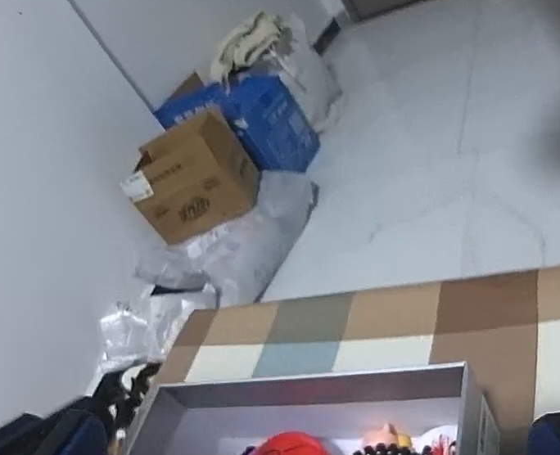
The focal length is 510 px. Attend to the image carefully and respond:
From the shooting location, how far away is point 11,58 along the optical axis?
1061mm

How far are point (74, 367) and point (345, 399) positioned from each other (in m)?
1.025

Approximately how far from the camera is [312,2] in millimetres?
2354

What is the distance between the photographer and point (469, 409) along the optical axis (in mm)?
176

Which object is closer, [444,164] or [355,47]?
[444,164]

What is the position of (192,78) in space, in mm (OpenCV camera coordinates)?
(-284, -483, 1567)

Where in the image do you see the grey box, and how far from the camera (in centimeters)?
[306, 385], 23.0 centimeters

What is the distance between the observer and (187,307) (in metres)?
1.165

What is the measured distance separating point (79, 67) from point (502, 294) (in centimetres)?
125.2

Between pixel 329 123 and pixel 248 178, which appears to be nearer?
pixel 248 178

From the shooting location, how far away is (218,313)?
41.9 cm

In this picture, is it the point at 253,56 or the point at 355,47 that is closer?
the point at 253,56

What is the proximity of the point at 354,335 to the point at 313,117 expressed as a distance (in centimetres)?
134.6

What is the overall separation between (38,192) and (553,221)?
110.7 cm

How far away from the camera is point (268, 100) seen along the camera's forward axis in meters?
1.390

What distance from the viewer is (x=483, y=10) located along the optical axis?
180.3 centimetres

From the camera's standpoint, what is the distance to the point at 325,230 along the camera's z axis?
1.216 metres

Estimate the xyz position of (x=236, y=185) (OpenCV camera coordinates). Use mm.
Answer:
(-103, -99, 1177)
